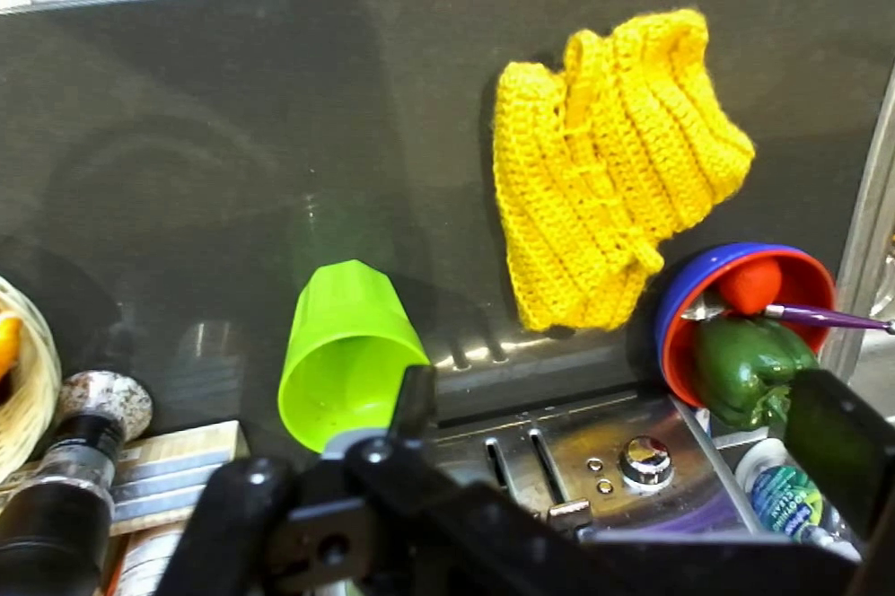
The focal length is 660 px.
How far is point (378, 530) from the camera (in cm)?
11.3
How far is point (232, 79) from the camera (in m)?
0.365
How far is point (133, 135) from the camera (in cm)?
36.8
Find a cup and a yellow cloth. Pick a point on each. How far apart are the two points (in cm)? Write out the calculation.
Cup: at (356, 321), depth ≈ 34.9 cm
Yellow cloth: at (624, 153), depth ≈ 39.6 cm
Difference across the image ≈ 18.2 cm
Depth difference = 39.6 - 34.9 = 4.7 cm
Straight-line distance = √(difference across the image² + depth difference²) = √(18.2² + 4.7²) = 18.8 cm
